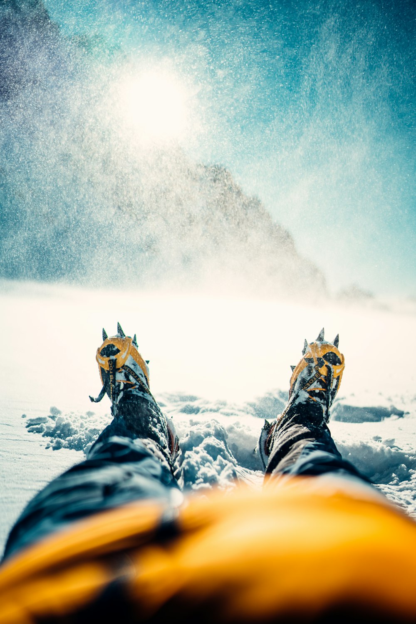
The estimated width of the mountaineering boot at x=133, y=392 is 120 millimetres.
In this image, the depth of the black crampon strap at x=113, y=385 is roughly 662 millimetres.
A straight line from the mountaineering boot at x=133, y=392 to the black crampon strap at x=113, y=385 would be 58 millimetres long.
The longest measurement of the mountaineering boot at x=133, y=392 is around 314 millimetres.
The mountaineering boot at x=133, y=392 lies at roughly 635 millimetres from the camera.
